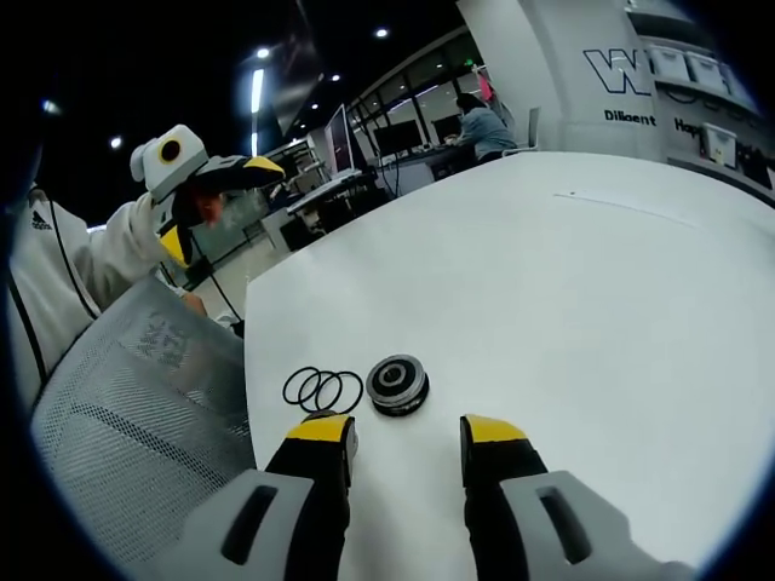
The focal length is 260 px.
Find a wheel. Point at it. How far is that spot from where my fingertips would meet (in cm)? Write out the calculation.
Where the fingertips would meet: pixel (406, 413), depth ≈ 12.5 cm
Wheel: pixel (399, 383), depth ≈ 15.9 cm
Forward = object depth − fingertip depth = 15.9 − 12.5 = 3.4 cm
Right of the fingertips ≈ -0.4 cm
Down from the fingertips ≈ -0.6 cm
Straight-line distance = √(forward² + right² + down²) = √(3.4² + (-0.4)² + (-0.6)²) = 3.5 cm
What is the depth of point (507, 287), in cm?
23.1
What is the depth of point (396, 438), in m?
0.146
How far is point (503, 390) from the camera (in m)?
0.149
